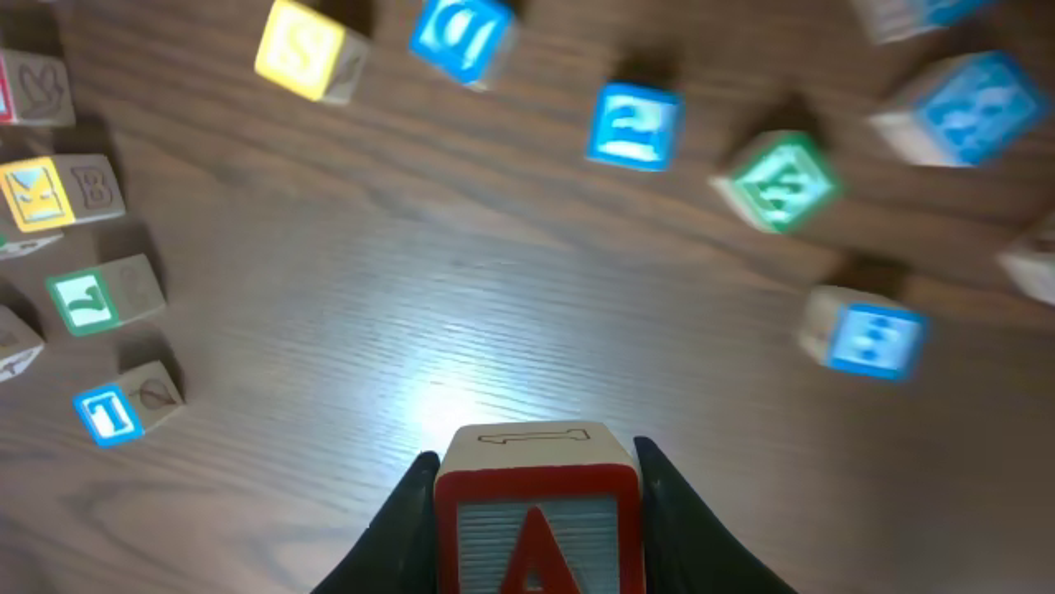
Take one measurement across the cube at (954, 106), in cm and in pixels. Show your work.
True span ≈ 4.1 cm
Edges: (926, 71), (994, 156)
Span in the image = sqrt((994 - 926)^2 + (156 - 71)^2) = 109 px
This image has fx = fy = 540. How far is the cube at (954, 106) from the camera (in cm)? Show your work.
Distance from the camera = focal length * true span / span in the image = 540 * 4.1 / 109 = 20.3 cm
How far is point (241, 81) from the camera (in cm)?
24.7
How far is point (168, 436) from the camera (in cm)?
30.7
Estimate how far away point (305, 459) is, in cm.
30.1
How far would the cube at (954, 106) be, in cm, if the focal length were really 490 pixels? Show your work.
Distance from the camera = focal length * true span / span in the image = 490 * 4.1 / 109 = 18.4 cm
